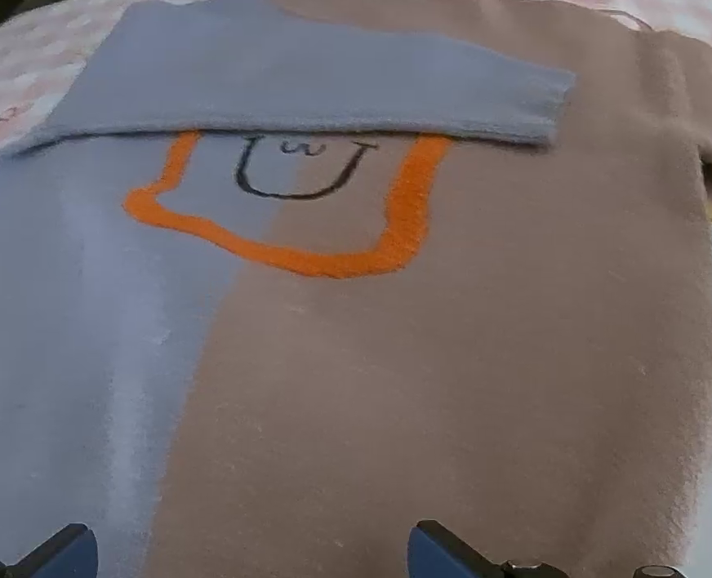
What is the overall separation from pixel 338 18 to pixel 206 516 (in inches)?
12.81

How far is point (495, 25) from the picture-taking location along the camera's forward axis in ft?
1.176

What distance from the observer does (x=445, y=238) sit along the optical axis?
0.242 metres

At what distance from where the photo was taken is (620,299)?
21.4 centimetres

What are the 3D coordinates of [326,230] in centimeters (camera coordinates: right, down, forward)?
(-1.2, -2.4, 25.2)

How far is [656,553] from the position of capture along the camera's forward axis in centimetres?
15.2

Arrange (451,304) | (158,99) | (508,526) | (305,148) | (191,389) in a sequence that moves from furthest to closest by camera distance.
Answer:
1. (158,99)
2. (305,148)
3. (451,304)
4. (191,389)
5. (508,526)

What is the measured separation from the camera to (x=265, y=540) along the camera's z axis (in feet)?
0.546

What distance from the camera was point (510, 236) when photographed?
240 mm

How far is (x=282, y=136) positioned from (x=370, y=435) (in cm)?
17.3

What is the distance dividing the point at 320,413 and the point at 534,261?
104 mm

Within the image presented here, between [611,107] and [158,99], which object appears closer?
[611,107]

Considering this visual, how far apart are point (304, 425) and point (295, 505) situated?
0.083 ft

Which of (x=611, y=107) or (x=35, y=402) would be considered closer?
(x=35, y=402)

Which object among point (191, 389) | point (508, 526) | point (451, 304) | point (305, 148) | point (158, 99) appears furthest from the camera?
point (158, 99)

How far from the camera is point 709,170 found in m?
0.270

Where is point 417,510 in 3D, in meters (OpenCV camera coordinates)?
(0.019, 0.064, 0.171)

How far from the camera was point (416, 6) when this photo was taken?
0.384 metres

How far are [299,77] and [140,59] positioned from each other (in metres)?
0.122

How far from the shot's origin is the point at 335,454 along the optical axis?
180mm

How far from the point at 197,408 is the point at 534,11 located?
1.097 ft

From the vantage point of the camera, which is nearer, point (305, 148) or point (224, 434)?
point (224, 434)

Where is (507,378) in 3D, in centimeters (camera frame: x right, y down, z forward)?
(5.1, 2.8, 19.9)
